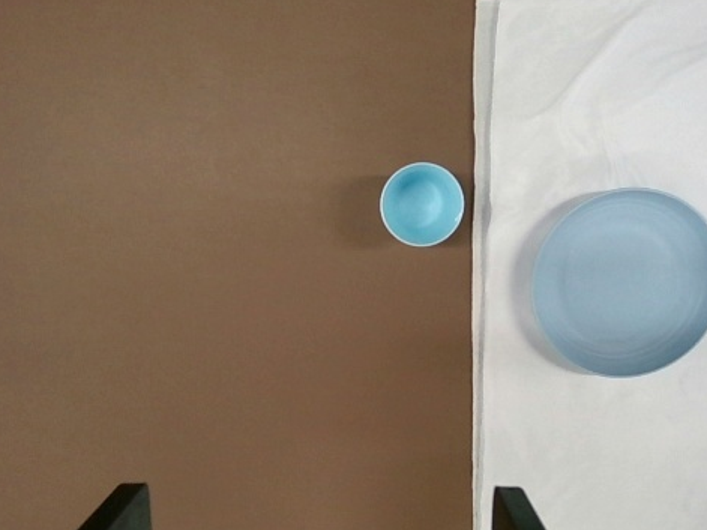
how wide the blue plate at column 628, row 271 is? Reply in plain English. The blue plate at column 628, row 271 has a width of 20.1 cm.
What's the distance from my viewpoint to the blue plate at column 628, row 271? Reply in plain English. From the viewpoint of this photo, the blue plate at column 628, row 271 is 61.0 cm away.
